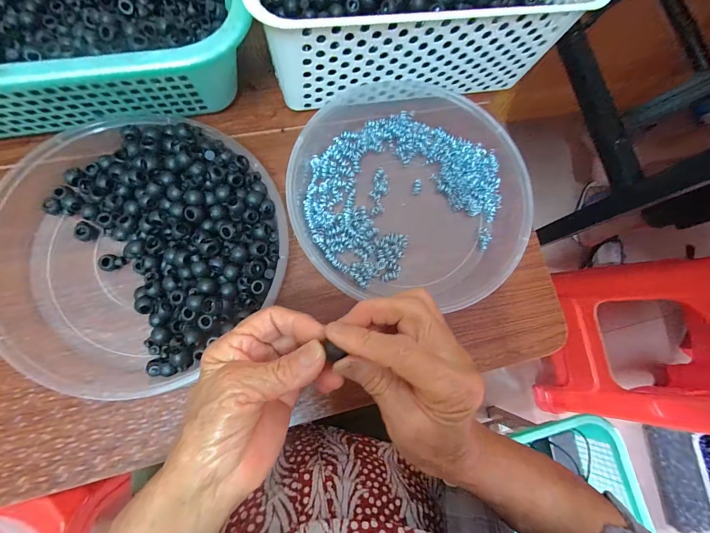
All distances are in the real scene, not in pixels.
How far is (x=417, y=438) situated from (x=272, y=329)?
11.0cm

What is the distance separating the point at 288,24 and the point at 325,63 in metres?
0.047

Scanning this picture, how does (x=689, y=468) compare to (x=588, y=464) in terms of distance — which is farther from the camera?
(x=689, y=468)

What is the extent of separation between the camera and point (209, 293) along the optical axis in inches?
10.06

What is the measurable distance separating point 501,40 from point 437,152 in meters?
0.109

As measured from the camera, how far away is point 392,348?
0.174 meters

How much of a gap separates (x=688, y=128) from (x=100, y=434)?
2.177 feet

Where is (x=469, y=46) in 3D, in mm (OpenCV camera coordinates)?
(106, -202, 289)

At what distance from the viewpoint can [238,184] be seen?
27.8cm

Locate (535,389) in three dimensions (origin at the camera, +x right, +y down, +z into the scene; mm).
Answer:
(496, 339, 864)

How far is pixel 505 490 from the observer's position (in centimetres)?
21.7

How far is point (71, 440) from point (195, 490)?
17.0cm

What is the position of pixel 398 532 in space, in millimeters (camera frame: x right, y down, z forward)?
(33, 202, 239)

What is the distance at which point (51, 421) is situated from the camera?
25.8 cm

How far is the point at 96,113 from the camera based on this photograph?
0.284 metres

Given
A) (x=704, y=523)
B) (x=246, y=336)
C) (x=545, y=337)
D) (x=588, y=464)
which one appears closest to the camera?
(x=246, y=336)

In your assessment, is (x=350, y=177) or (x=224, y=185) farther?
(x=350, y=177)

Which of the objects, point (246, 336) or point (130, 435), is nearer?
point (246, 336)

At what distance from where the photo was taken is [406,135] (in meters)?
0.339

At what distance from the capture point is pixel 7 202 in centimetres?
26.0

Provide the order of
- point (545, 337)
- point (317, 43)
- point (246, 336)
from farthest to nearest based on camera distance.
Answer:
point (545, 337), point (317, 43), point (246, 336)

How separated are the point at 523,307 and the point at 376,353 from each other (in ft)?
0.704

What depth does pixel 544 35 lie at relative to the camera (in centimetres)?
29.4
